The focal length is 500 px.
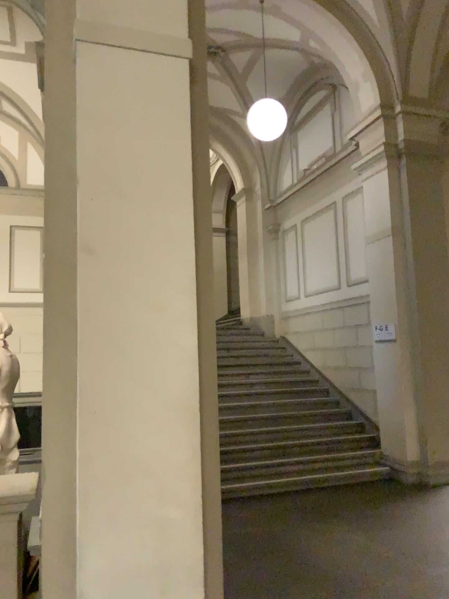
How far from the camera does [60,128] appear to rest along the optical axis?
7.98 ft

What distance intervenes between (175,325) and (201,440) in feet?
1.89

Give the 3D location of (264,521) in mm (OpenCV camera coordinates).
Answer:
(364, 2099, 4652)

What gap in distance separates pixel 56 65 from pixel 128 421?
1746mm

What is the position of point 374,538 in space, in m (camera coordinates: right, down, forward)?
(1.24, 2.00, 4.13)

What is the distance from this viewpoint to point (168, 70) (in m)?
2.48

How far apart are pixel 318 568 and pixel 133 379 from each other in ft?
7.99

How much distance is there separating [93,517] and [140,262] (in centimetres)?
114

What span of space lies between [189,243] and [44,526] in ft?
4.75

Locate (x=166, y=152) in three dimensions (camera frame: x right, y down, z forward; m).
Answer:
(-0.29, -0.71, 2.42)

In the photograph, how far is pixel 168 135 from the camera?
2.44 m

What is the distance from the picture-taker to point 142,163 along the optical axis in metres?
2.39

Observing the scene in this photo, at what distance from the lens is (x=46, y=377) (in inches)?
91.3

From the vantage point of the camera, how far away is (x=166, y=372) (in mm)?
2301

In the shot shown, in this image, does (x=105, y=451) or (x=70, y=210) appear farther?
(x=70, y=210)

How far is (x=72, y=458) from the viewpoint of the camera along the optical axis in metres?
2.27

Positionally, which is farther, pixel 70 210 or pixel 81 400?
pixel 70 210

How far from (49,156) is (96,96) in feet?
1.25

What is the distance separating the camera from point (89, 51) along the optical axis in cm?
237

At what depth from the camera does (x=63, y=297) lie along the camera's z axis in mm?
2357
